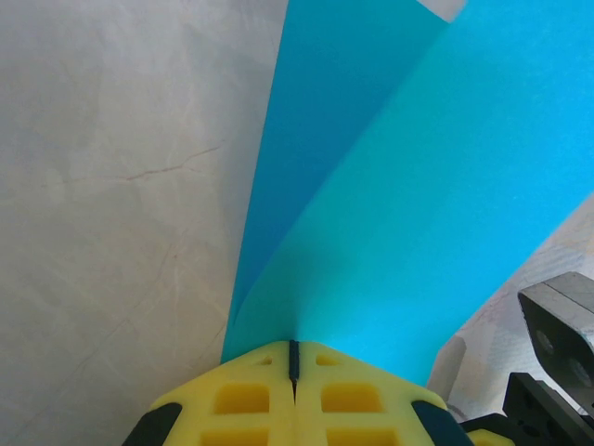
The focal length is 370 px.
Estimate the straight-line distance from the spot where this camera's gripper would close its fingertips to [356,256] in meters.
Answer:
0.031

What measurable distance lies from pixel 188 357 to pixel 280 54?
0.208 feet

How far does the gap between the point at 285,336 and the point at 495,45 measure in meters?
0.095

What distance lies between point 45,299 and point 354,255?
0.067 meters

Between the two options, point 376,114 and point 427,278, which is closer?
point 376,114

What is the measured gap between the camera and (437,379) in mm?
157

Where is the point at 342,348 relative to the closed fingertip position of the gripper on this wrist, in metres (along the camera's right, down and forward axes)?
(0.014, 0.001, 0.014)

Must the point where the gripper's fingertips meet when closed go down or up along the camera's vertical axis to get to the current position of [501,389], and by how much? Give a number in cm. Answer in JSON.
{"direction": "down", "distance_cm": 6.8}

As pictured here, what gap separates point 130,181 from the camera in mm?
59

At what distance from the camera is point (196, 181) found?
2.59 inches

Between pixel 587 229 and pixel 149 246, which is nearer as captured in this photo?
pixel 149 246

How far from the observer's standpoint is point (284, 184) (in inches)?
3.02

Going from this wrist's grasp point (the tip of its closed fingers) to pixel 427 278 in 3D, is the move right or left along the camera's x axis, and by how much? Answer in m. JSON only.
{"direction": "right", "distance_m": 0.045}

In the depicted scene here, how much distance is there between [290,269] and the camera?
0.276 ft

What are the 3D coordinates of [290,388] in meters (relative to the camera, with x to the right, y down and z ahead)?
(0.000, 0.030, 0.066)

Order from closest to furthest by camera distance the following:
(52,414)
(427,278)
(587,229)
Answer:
1. (52,414)
2. (427,278)
3. (587,229)

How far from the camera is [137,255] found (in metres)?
0.063

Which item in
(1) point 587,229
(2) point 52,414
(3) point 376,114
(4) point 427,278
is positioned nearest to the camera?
(2) point 52,414

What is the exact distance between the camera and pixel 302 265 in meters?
0.086

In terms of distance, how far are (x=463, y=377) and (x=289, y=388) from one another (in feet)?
0.484

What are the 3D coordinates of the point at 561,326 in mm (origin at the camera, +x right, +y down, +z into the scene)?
(96, 36, 128)

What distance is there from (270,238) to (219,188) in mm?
17

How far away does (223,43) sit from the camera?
2.43 inches

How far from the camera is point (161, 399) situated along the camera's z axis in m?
0.064

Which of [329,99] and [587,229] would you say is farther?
[587,229]

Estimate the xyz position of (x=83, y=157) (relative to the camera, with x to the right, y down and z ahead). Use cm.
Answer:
(-3.1, -1.0, 5.4)

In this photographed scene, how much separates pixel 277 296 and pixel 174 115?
45mm
